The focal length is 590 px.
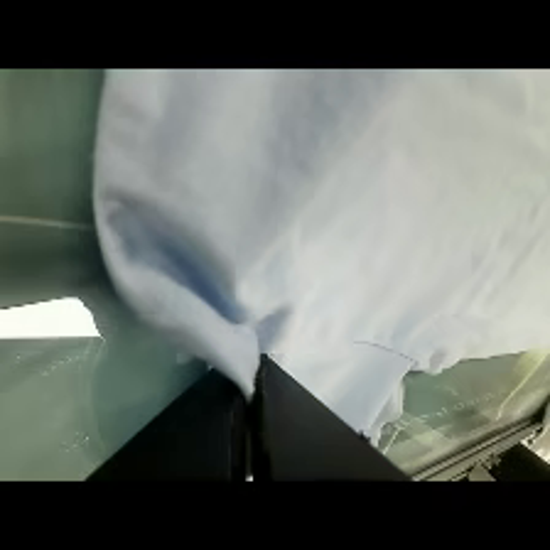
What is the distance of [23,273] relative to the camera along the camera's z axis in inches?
5.45
